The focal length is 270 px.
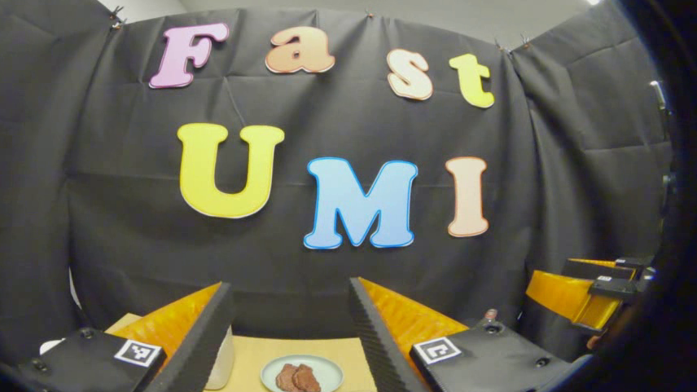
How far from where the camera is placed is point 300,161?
78.7cm

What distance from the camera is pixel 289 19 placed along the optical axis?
2.654ft

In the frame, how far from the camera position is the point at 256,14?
30.84 inches

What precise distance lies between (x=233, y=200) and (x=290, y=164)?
220mm

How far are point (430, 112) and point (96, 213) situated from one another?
127.3 cm

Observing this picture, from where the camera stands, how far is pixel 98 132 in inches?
23.58

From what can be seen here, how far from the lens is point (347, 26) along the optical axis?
0.839 metres

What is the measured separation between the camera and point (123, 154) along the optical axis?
0.639m

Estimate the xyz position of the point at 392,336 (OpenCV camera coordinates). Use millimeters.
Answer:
(22, 65, 93)

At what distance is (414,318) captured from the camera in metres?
0.107

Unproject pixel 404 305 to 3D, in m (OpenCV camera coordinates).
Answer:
(0.031, 0.063, 0.121)

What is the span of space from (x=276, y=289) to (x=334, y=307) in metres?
0.212

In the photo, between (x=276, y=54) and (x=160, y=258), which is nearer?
(x=160, y=258)

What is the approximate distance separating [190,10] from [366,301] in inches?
131.05

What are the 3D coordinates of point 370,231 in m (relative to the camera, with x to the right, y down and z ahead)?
(0.072, 0.130, 0.830)

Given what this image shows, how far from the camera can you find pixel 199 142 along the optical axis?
28.14 inches

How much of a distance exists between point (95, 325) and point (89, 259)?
1.260 feet

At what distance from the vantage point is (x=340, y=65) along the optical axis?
0.818 metres

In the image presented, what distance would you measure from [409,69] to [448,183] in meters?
0.481
